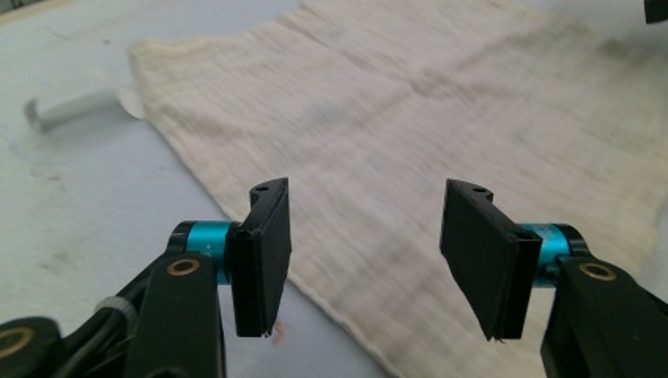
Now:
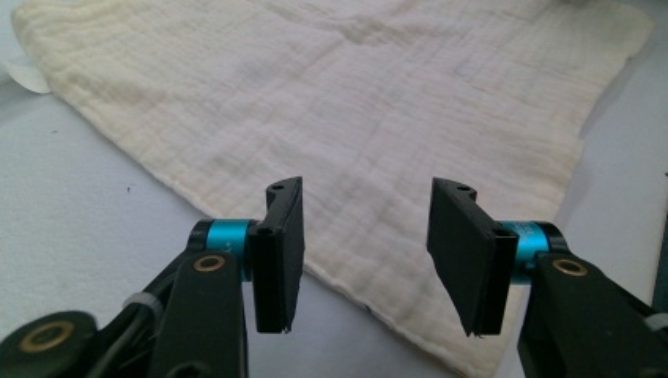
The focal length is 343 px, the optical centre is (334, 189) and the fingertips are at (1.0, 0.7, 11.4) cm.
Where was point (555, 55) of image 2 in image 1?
[629, 125]
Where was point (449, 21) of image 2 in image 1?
[515, 81]
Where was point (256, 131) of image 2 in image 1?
[316, 177]
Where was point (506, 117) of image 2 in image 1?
[568, 195]
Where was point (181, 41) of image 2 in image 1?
[260, 81]
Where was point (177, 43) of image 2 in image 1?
[255, 83]
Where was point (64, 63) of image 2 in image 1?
[159, 95]
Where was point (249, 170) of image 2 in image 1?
[306, 217]
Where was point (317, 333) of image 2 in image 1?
out of view
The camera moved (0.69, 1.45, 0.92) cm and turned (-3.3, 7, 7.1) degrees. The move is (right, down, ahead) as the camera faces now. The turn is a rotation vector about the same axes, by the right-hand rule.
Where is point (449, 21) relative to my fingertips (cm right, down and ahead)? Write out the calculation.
Match in image 1: (515, 81)
Lens distortion: small
Without the rotation = (515, 81) rotated by (3.3, -7, -7.1) degrees = (453, 47)
Parallax in y = 47 - 21 = 26 px
Pixels from centre = 47 - 189 = -142 px
Depth = (focal length * move down - pixels from centre * move ahead) / parallax = (343 * 1.45 - (-142) * 0.92) / 26 = (497.35 - (-130.64)) / 26 = 627.99 / 26 = 24.2 cm
Right of the camera ~ 8.2 cm
Down from the camera ~ -12.0 cm
From the fingertips = (right, down, depth) - fingertips = (8.2, -12.0, 24.2) - (1.0, 0.7, 11.4) = (7.2, -12.7, 12.8) cm
Between the fingers? no
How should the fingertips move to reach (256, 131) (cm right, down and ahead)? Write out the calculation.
Match in image 1: (316, 177)
Lens distortion: small
Without the rotation = (316, 177) rotated by (3.3, -7, -7.1) degrees = (271, 162)
Parallax in y = 162 - 131 = 31 px
Pixels from centre = 162 - 189 = -27 px
Depth = (focal length * move down - pixels from centre * move ahead) / parallax = (343 * 1.45 - (-27) * 0.92) / 31 = (497.35 - (-24.84)) / 31 = 522.19 / 31 = 16.8 cm
Right of the camera = (x - centre x) * depth / focal length = (256 - 334) * 16.8 / 343 = -3.8 cm
Down from the camera = (y - centre y) * depth / focal length = (131 - 189) * 16.8 / 343 = -2.8 cm
From the fingertips = (right, down, depth) - fingertips = (-3.8, -2.8, 16.8) - (1.0, 0.7, 11.4) = (-4.8, -3.5, 5.4) cm
Between the fingers? no
